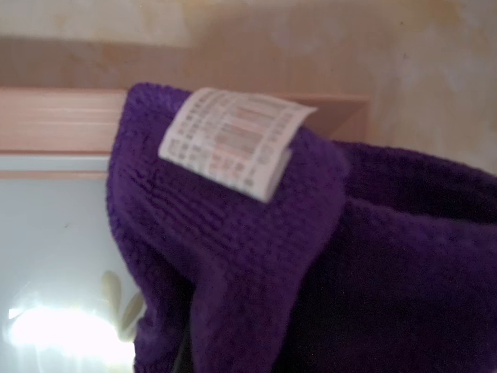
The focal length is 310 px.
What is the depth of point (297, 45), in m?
0.109
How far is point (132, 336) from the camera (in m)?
0.106
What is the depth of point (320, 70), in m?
0.110
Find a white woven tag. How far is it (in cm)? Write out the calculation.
Position in the image: (230, 132)
Endpoints: (215, 181), (252, 94)
Apparent size = sqrt((252 - 215)^2 + (181 - 94)^2) = 95 px
Real size ≈ 2.0 cm
Depth = focal length * real size / apparent size = 310 * 2.0 / 95 = 6.5 cm
